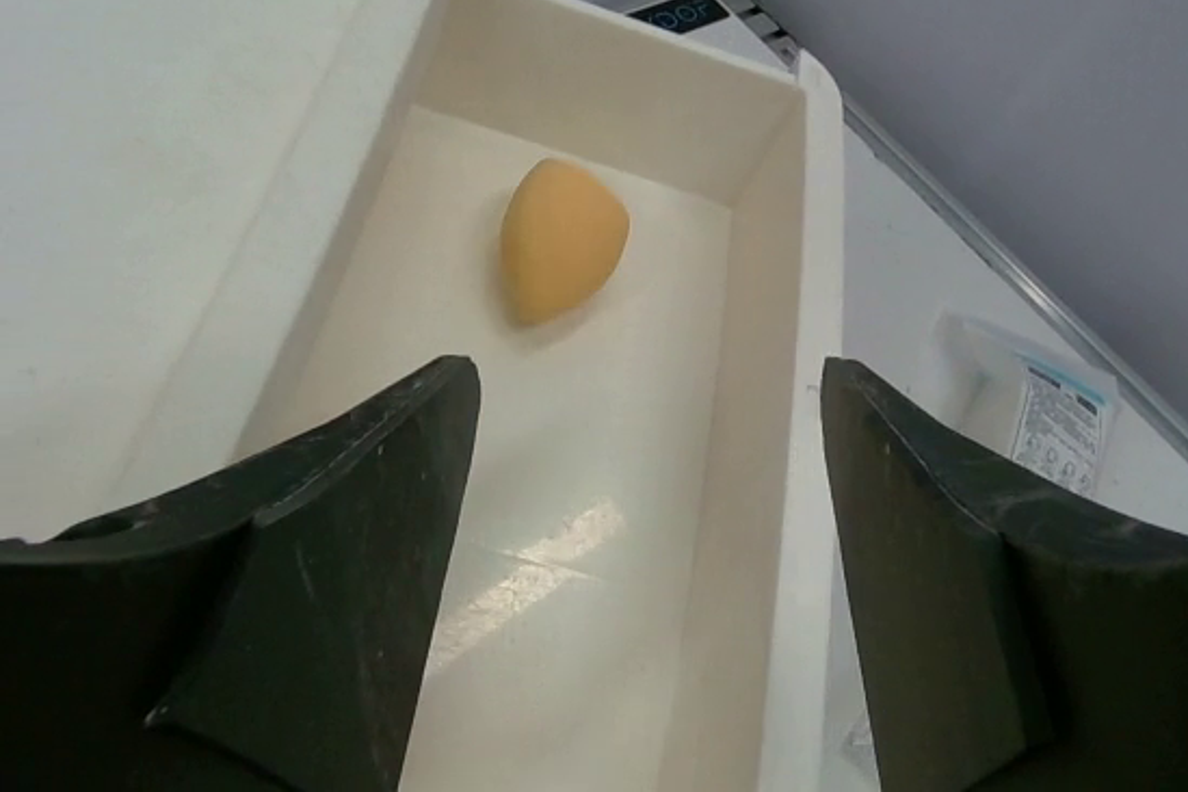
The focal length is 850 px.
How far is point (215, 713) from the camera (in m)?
0.068
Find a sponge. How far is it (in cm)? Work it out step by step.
Location: (565, 230)
Edge pixels: (504, 289), (605, 188)
Apparent size = √((605 - 504)² + (289 - 188)²) = 143 px
Actual size ≈ 4.6 cm
Distance = focal length × actual size / apparent size = 850 × 4.6 / 143 = 27.3 cm
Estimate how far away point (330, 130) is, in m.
0.193
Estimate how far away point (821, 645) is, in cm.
18.5
